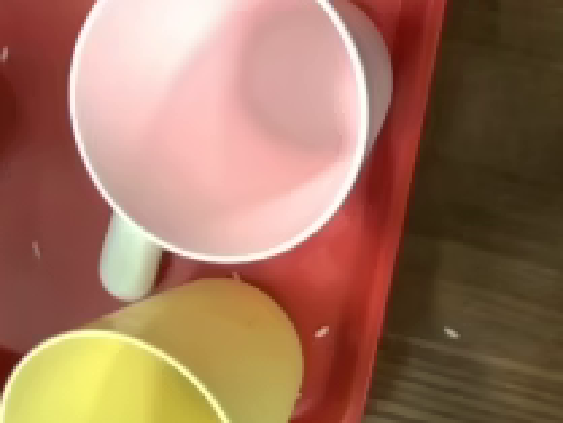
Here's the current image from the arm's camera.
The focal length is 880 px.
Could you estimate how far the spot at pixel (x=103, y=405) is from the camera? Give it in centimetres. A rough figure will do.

28 cm

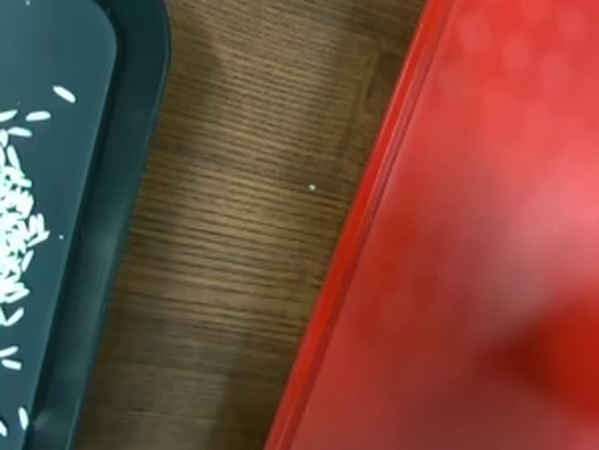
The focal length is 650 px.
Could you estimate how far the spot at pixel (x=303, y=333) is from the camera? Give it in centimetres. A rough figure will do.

22 cm

